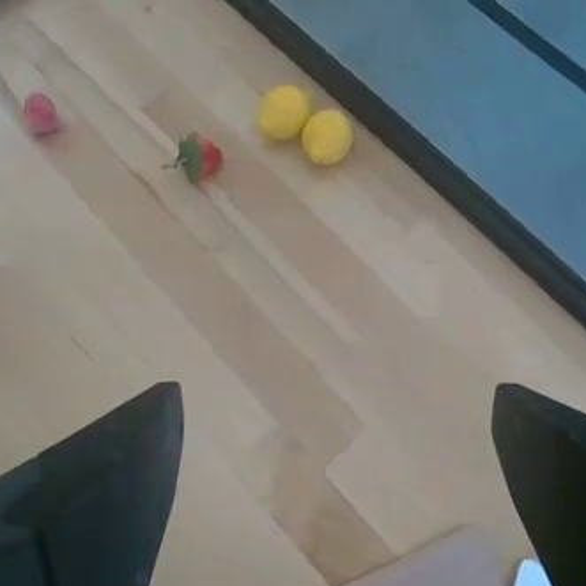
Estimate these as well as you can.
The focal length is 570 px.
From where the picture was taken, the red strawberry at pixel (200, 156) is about forty-eight centimetres away.
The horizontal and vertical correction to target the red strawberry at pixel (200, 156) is nine centimetres to the left and one centimetre up.
